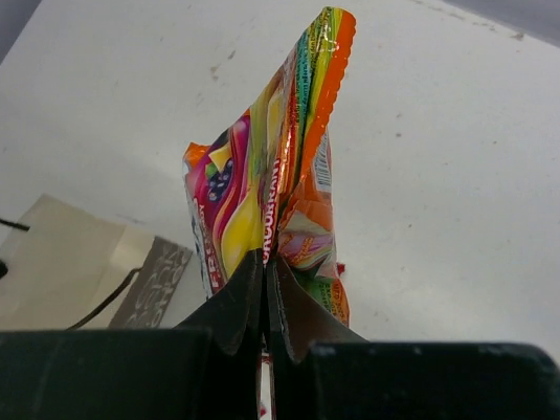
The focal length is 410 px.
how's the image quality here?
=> a bit soft and grainy
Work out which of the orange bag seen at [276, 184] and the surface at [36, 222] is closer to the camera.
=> The orange bag seen at [276, 184].
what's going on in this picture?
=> a black gripper is at a crumpled, brightly coloured packet over a pale speckled surface, with a beige and grey boxy thing off to the left.
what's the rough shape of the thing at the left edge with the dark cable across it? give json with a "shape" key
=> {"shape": "boxy"}
